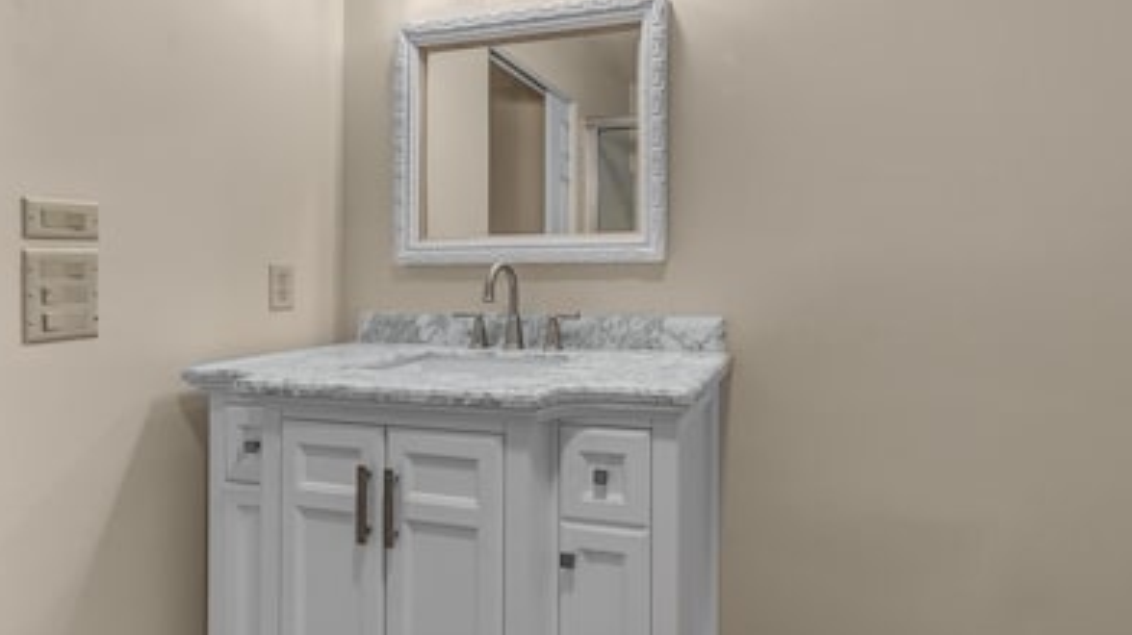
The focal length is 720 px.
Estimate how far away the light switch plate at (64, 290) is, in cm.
126.9
